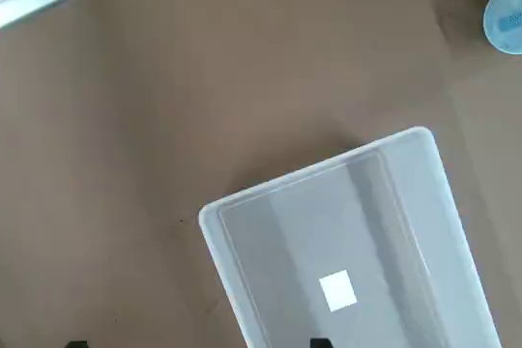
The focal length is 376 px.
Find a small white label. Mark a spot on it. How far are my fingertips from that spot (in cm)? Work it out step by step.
Where the fingertips would meet: at (203, 341), depth ≈ 15.6 cm
Small white label: at (339, 291), depth ≈ 47.0 cm
Forward = object depth - fingertip depth = 47.0 - 15.6 = 31.4 cm
Right of the fingertips ≈ 15.4 cm
Down from the fingertips ≈ 4.7 cm
Distance = √(forward² + right² + down²) = √(31.4² + 15.4² + 4.7²) = 35.3 cm
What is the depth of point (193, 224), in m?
0.469
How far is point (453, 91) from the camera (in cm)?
44.8
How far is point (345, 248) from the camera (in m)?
0.465
